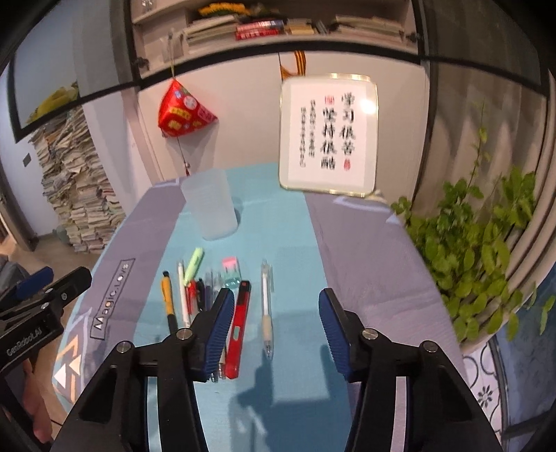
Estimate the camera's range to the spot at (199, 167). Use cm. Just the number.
75.1

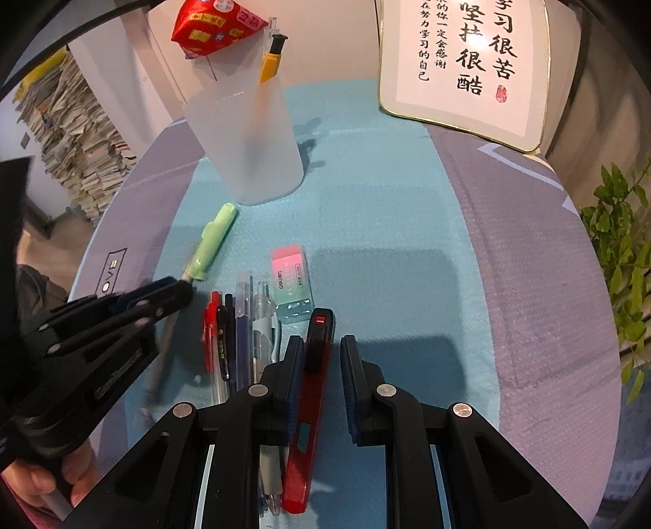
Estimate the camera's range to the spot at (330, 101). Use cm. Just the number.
26.6

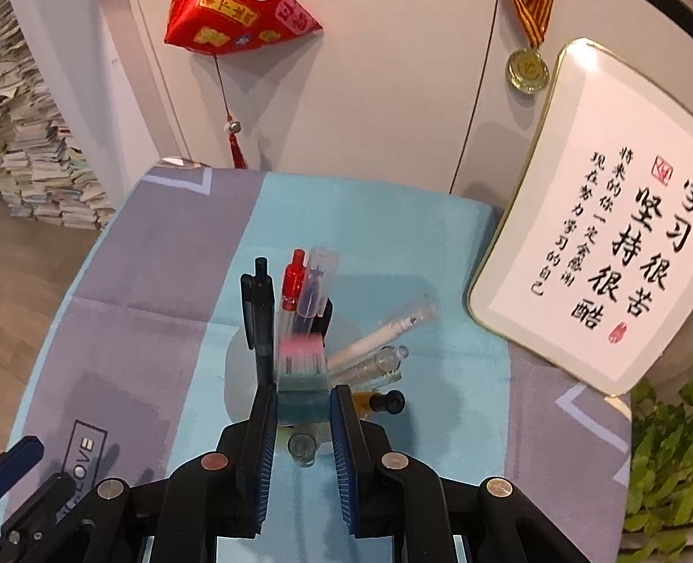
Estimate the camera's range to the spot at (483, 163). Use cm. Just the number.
52.7

